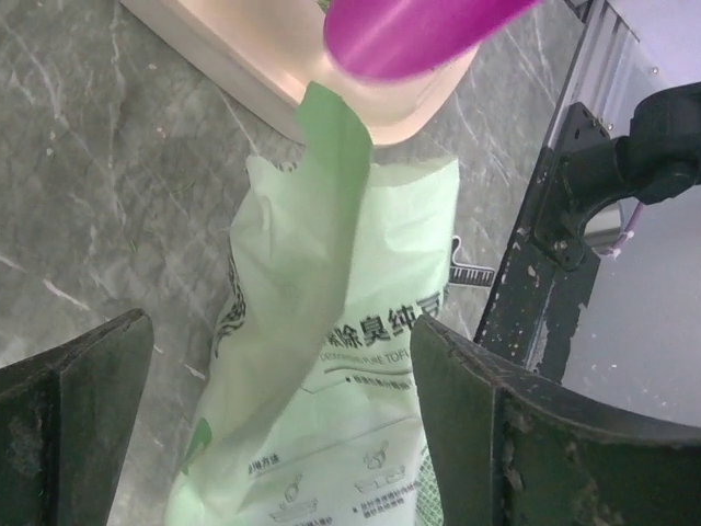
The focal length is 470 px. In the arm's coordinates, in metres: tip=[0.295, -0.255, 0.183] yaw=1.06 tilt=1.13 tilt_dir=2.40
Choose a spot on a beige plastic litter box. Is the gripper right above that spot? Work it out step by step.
Beige plastic litter box: at (251, 41)
Going straight down, the gripper lands at: (169, 338)
Offset right in the image: about 0.016 m
Offset up in the image: about 0.163 m
Image right, in the arm's axes = (cos(yaw), sin(yaw)) = (cos(1.06), sin(1.06)) = (0.489, 0.872)
Image up, in the arm's axes = (-sin(yaw), cos(yaw)) = (-0.872, 0.489)
Move = offset right * image right + offset up * image up = 0.016 * (0.489, 0.872) + 0.163 * (-0.872, 0.489) = (-0.134, 0.094) m
Target = tip + move = (0.295, -0.255) + (-0.134, 0.094) = (0.161, -0.161) m
Length of the move = sqrt((-0.134)^2 + 0.094^2) = 0.164 m
Lined up (within 0.02 m)? 0.164 >= 0.02, so no
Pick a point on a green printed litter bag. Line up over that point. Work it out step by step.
Green printed litter bag: at (306, 455)
Going straight down, the gripper lands at: (169, 338)
Offset right in the image: about 0.048 m
Offset up in the image: about -0.058 m
Image right, in the arm's axes = (cos(yaw), sin(yaw)) = (cos(1.06), sin(1.06)) = (0.489, 0.872)
Image up, in the arm's axes = (-sin(yaw), cos(yaw)) = (-0.872, 0.489)
Move = offset right * image right + offset up * image up = 0.048 * (0.489, 0.872) + (-0.058) * (-0.872, 0.489) = (0.074, 0.013) m
Target = tip + move = (0.295, -0.255) + (0.074, 0.013) = (0.369, -0.242) m
Length of the move = sqrt(0.074^2 + 0.013^2) = 0.075 m
Lined up before moving (within 0.02 m)? 0.075 >= 0.02, so no
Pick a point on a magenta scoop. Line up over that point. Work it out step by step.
Magenta scoop: at (392, 38)
Going straight down, the gripper lands at: (169, 338)
Offset right in the image: about 0.046 m
Offset up in the image: about 0.115 m
Image right, in the arm's axes = (cos(yaw), sin(yaw)) = (cos(1.06), sin(1.06)) = (0.489, 0.872)
Image up, in the arm's axes = (-sin(yaw), cos(yaw)) = (-0.872, 0.489)
Move = offset right * image right + offset up * image up = 0.046 * (0.489, 0.872) + 0.115 * (-0.872, 0.489) = (-0.078, 0.096) m
Target = tip + move = (0.295, -0.255) + (-0.078, 0.096) = (0.217, -0.159) m
Length of the move = sqrt((-0.078)^2 + 0.096^2) = 0.124 m
Lined up before moving (within 0.02 m)? 0.124 >= 0.02, so no
